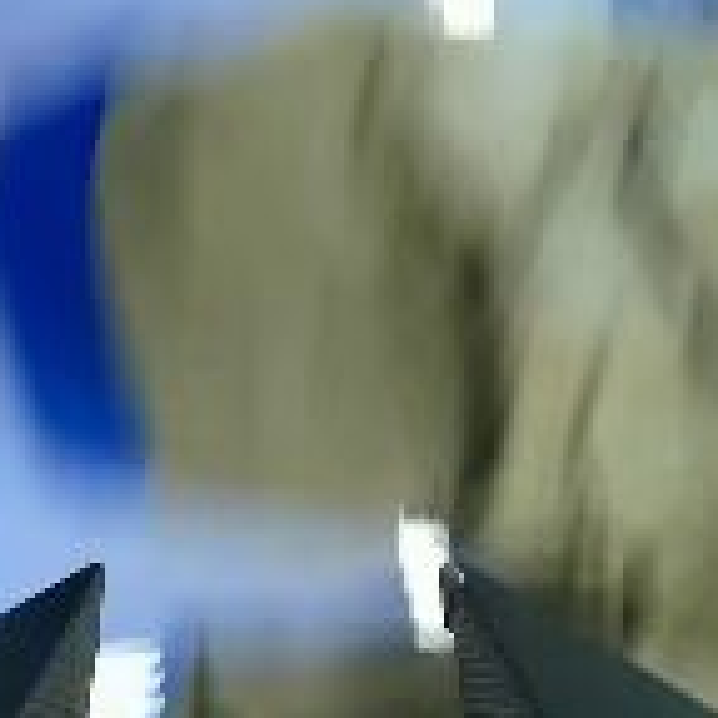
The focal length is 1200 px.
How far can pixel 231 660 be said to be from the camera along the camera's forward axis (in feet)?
1.077

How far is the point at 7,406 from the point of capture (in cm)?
28.6

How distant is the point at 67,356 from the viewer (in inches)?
11.56

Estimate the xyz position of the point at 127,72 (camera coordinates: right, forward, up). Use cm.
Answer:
(-5.7, 29.6, 7.1)

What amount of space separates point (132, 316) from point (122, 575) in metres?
0.068

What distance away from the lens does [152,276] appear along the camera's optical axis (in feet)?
0.968

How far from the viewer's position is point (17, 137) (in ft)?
0.924

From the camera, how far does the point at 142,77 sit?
0.297 metres

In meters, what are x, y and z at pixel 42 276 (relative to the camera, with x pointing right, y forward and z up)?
(-0.077, 0.288, 0.020)

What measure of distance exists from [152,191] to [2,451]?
74mm

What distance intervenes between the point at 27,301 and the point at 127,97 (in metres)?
0.057

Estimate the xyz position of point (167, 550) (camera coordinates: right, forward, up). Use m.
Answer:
(-0.051, 0.314, -0.051)

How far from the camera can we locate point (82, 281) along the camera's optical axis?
0.969 ft

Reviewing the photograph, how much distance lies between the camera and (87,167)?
294mm

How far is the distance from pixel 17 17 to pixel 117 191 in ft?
0.153

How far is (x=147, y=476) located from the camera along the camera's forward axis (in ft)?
1.015

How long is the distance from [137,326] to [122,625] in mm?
79
